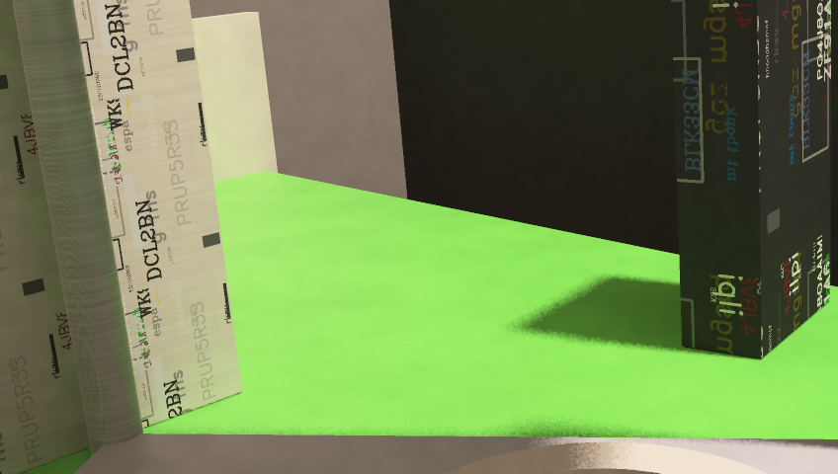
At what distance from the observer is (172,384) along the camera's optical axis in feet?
1.647

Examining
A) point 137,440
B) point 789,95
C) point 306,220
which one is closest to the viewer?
point 137,440

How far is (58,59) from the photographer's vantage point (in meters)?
0.415

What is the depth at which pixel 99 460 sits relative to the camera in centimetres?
43.8

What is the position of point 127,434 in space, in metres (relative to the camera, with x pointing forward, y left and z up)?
(0.454, 0.116, -0.078)

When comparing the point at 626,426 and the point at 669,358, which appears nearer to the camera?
the point at 626,426

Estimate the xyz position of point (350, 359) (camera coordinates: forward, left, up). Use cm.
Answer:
(55.6, 3.3, -6.0)

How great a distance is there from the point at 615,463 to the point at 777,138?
255 mm

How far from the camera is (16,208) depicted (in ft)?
1.463

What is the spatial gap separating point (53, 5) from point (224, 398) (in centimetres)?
19.7

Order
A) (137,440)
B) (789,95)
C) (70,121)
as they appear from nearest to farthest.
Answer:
1. (70,121)
2. (137,440)
3. (789,95)

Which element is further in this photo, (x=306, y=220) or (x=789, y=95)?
(x=306, y=220)

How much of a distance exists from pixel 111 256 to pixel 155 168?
56 mm

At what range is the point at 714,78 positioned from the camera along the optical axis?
49.0 centimetres

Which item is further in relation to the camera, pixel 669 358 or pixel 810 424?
pixel 669 358

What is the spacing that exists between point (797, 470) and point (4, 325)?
0.301 m

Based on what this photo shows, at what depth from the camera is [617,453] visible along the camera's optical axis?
0.298 meters

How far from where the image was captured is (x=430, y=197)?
3.791 ft

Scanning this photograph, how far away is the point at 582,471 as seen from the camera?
0.292m

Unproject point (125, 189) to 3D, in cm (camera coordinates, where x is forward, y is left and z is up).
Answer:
(47.5, 12.2, 2.0)

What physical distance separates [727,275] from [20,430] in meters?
0.308

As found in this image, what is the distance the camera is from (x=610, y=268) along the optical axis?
0.665 m

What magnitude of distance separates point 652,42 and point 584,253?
0.255m
